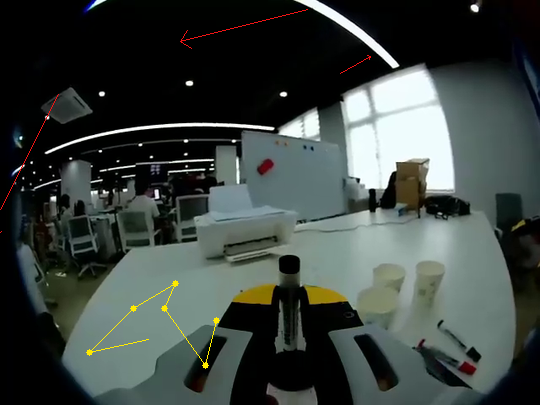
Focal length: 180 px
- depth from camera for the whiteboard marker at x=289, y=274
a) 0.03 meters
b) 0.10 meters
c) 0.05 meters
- b
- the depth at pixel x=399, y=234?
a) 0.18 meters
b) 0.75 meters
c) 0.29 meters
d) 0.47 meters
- b
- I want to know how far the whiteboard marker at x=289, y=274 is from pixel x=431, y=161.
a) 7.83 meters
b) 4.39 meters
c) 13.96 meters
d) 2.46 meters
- d
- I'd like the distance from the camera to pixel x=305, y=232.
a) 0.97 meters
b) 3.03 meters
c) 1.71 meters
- a
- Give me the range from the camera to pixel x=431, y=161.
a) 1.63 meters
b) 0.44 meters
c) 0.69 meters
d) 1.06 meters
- a
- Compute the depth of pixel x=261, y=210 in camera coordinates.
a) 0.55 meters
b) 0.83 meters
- b
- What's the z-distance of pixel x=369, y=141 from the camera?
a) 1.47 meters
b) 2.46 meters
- b
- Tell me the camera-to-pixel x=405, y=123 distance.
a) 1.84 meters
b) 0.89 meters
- a
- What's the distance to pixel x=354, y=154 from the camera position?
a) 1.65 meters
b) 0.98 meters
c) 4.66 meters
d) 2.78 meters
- d
